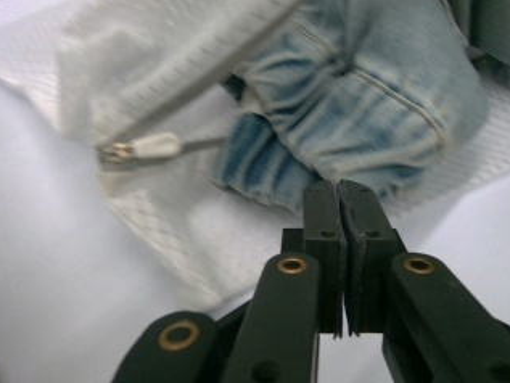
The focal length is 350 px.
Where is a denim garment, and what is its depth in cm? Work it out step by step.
Location: (362, 79)
Edge pixels: (258, 103), (486, 103)
Size in pixels = 486 - 258 = 228 px
Actual size ~ 10.0 cm
Distance = focal length * actual size / size in pixels = 350 * 10.0 / 228 = 15.4 cm
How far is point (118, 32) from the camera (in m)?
0.167
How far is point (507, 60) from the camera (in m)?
0.195
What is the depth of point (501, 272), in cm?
16.0
